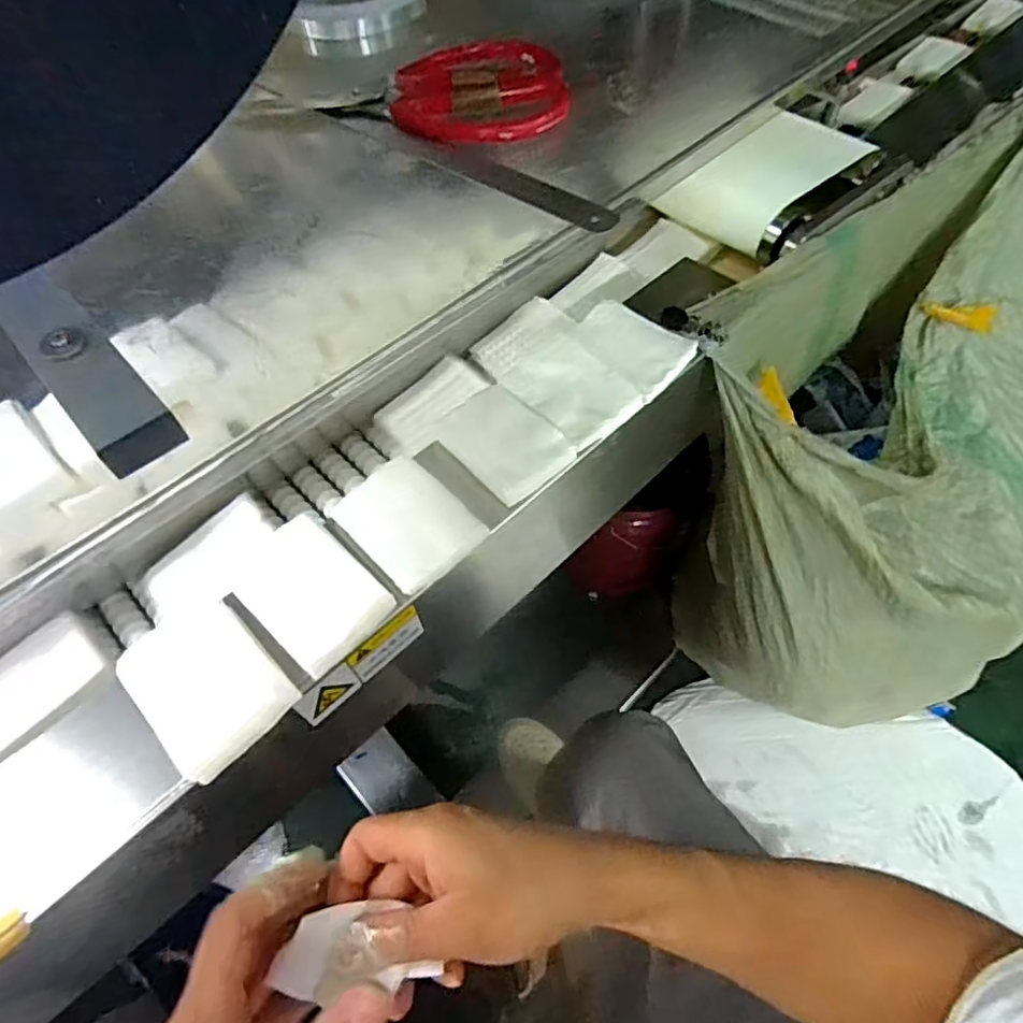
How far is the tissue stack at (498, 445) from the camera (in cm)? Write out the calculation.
Edge pixels: (463, 403), (547, 482)
True size: about 9.2 cm
Size in the image = sqrt((547 - 463)^2 + (482 - 403)^2) = 115 px
Focal length: about 640 px
Distance from the camera = focal length * true size / size in the image = 640 * 9.2 / 115 = 51.2 cm
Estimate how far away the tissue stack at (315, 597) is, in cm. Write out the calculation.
Edge pixels: (271, 536), (367, 638)
True size: about 9.8 cm
Size in the image = sqrt((367 - 271)^2 + (638 - 536)^2) = 140 px
Distance from the camera = focal length * true size / size in the image = 640 * 9.8 / 140 = 44.8 cm
